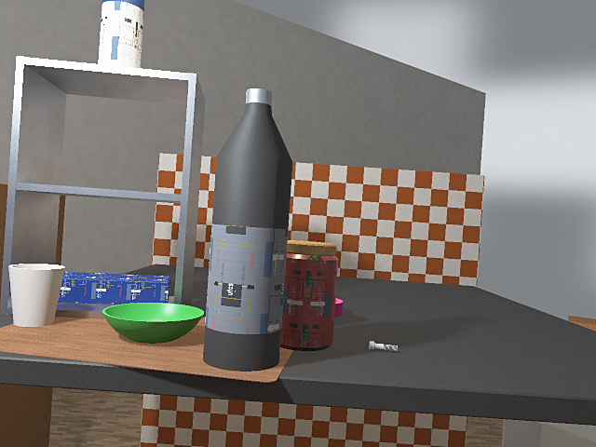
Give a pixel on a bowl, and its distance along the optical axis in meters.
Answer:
(153, 313), 0.694 meters

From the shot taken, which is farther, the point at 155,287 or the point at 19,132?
the point at 155,287

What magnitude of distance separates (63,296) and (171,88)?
373 millimetres

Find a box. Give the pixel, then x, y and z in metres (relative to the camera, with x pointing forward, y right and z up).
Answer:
[114,288], at (0.794, -0.297, -0.104)

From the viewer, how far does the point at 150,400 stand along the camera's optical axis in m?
1.562

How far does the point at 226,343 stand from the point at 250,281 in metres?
0.071

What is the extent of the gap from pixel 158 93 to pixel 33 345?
454 mm

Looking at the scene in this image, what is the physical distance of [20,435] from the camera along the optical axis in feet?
4.627

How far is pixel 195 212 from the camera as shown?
0.864 metres

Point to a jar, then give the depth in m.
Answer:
(309, 295), 0.622 m

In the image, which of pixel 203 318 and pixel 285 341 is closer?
pixel 285 341

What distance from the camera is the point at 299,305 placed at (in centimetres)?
62.2

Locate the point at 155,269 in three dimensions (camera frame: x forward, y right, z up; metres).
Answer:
(1.407, -0.409, -0.132)

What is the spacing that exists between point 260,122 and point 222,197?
94 millimetres

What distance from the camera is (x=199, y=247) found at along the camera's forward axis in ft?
5.116

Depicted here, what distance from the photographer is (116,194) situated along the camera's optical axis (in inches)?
28.79

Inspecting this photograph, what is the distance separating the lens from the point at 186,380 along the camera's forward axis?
52.2 cm

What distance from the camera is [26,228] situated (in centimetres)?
76.0

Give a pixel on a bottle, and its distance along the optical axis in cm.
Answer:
(249, 243), 52.7 cm

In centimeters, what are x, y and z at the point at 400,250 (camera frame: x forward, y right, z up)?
(155.8, 32.5, -8.4)
